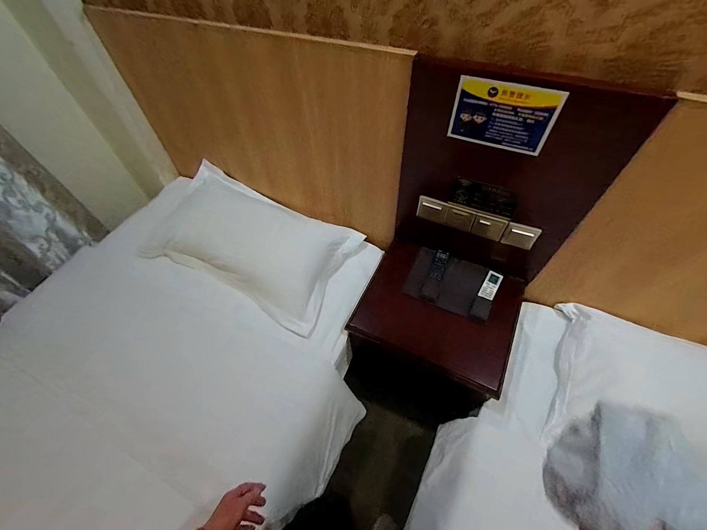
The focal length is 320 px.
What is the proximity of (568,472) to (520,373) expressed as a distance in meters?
0.713

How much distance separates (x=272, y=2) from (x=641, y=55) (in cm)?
76.6

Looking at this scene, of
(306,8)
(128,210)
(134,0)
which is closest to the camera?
(306,8)

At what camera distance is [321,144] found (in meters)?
1.033

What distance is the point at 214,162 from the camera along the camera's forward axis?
130.3 centimetres

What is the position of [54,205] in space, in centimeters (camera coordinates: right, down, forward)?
(-106.4, -21.1, 112.3)

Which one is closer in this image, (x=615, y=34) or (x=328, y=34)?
(x=615, y=34)

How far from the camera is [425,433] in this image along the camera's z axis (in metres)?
1.254

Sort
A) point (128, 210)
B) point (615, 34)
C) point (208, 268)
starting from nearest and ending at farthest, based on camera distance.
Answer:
point (615, 34) → point (208, 268) → point (128, 210)

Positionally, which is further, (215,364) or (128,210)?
(128,210)

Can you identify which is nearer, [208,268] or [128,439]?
[128,439]

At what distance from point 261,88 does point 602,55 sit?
89.3cm

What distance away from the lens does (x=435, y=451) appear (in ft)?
3.229

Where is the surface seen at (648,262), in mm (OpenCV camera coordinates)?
(832, -6, 888)

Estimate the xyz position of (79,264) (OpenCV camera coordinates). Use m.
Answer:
(-0.980, -0.001, 1.127)

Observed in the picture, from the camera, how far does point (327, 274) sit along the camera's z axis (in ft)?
3.642

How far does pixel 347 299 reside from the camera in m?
1.146

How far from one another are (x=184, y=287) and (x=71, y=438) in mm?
561

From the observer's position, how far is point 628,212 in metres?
0.821

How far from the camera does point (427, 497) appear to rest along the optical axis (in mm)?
912

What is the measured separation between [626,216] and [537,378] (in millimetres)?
525

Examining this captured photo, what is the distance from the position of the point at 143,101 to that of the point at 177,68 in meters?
0.194

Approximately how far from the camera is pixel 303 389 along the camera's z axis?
974 mm
